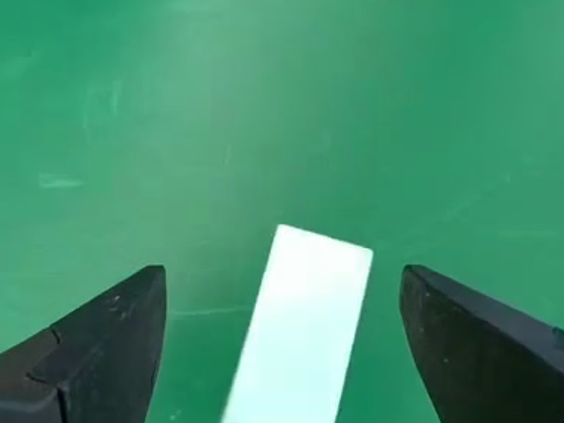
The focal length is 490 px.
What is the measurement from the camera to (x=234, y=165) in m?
0.162

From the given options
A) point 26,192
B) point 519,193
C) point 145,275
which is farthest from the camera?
point 519,193

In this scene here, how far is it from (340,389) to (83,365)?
0.283ft

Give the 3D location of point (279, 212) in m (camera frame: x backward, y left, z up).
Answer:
(-0.160, 0.001, 0.000)

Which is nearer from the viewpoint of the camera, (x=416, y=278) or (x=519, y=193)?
(x=416, y=278)

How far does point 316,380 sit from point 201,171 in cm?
7.5

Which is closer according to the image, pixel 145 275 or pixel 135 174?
pixel 145 275

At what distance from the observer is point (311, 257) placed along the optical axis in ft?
0.471

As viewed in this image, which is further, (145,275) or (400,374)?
(400,374)

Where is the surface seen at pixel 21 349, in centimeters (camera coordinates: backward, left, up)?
(-6.6, 3.7, -2.0)

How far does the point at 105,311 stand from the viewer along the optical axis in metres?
0.080

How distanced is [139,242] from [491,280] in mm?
115

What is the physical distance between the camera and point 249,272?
15.5cm

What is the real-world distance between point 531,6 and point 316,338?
0.150 meters

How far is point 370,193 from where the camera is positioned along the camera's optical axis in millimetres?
166

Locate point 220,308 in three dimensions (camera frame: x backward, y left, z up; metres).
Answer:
(-0.151, 0.020, -0.031)

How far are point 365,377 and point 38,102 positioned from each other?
0.462 feet

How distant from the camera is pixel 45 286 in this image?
0.146 metres

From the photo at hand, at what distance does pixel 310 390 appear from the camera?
13.3cm

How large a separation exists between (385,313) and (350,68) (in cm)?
8.6

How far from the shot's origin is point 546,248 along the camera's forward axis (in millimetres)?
168

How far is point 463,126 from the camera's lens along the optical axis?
0.175 metres

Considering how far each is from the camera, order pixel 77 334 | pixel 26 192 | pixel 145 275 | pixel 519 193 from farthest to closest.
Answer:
1. pixel 519 193
2. pixel 26 192
3. pixel 145 275
4. pixel 77 334
